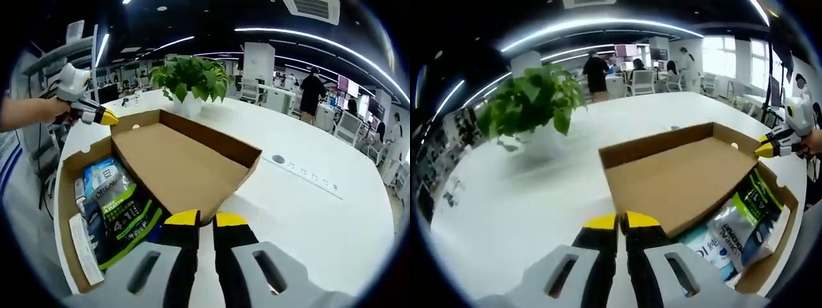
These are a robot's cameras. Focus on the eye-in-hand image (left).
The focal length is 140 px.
**Question:** Where along the depth axis is the potted green plant @ 190,80, counting from the camera, in meters?
**Answer:** ~0.488m

**Question:** Based on this photo, what's the distance between the potted green plant @ 190,80 and the socket strip @ 310,174, in meters?
**Answer:** ~0.540m

**Question:** Which object, the socket strip @ 310,174 or point 268,64, has more distance to the camera?
**Answer:** Point 268,64

**Question:** distance from point 294,52 to point 121,52, in meters?
**Answer:** ~7.402m

